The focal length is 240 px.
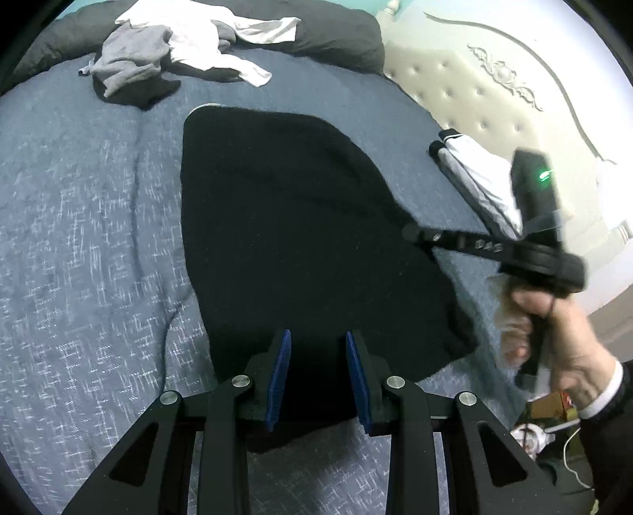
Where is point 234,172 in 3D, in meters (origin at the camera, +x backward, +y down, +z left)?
(-0.179, -0.079, 0.066)

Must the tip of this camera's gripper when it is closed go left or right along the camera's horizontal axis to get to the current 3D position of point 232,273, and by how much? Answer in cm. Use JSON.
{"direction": "left", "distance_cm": 5.3}

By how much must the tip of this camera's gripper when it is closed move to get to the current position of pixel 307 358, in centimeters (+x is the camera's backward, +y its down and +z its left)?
(-0.2, 1.6, 0.5)

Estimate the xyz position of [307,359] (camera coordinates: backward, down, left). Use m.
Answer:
(-0.133, 0.051, 0.005)

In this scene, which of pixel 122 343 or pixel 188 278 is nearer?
pixel 122 343

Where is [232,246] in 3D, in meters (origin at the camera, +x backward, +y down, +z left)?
(-0.156, -0.015, 0.056)

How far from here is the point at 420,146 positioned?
551mm

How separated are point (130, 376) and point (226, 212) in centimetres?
13.8

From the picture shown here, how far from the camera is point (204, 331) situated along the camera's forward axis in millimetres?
164

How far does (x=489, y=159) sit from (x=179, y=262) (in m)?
0.676

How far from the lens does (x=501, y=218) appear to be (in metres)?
0.396

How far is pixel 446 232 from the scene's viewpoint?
0.613ft

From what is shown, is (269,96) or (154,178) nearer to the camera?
(154,178)

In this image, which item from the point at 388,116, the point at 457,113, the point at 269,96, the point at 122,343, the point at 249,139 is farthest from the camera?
the point at 457,113

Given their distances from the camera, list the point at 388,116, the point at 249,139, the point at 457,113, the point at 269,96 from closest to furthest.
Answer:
the point at 249,139 → the point at 269,96 → the point at 388,116 → the point at 457,113

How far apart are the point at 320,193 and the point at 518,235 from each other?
0.450 meters

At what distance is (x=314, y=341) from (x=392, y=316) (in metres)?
0.068

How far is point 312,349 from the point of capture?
0.136 m

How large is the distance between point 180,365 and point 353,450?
5.73 inches

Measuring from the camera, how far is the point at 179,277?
16.9cm

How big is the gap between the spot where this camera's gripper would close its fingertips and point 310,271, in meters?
0.048

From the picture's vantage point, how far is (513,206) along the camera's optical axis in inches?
14.99

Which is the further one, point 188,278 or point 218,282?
point 188,278

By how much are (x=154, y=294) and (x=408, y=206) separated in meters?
0.359

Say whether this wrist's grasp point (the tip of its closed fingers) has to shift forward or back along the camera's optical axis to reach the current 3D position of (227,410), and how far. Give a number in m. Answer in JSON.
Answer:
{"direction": "back", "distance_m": 0.071}

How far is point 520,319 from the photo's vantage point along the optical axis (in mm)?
149

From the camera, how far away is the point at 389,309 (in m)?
0.175
